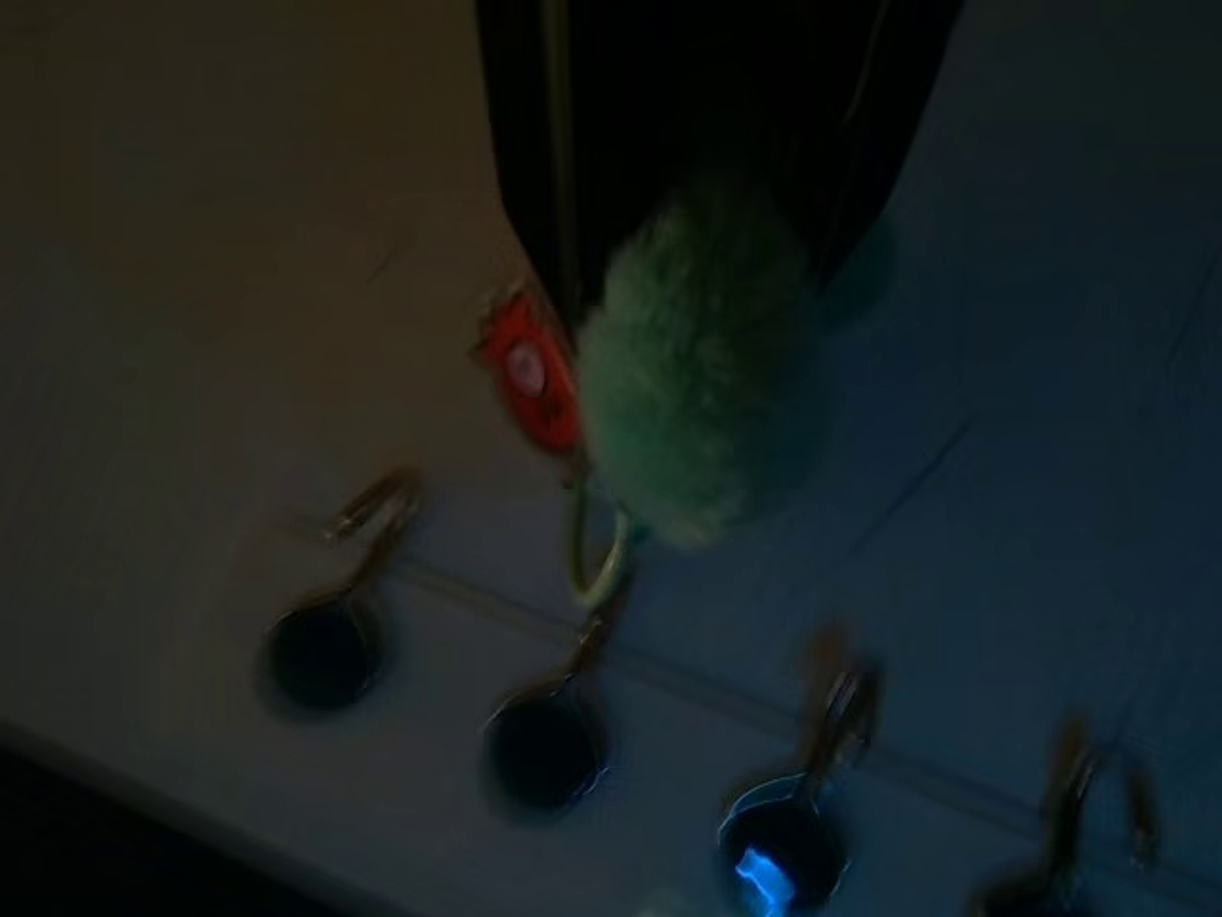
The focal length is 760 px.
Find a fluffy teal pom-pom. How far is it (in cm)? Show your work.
Location: (697, 352)
Edges: (690, 183), (707, 544)
Size in pixels = √((707 - 690)² + (544 - 183)²) = 361 px
True size ≈ 3.5 cm
Depth = focal length × true size / size in pixels = 760 × 3.5 / 361 = 7.4 cm
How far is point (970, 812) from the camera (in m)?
0.154
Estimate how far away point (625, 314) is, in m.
0.072
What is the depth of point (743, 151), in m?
0.070
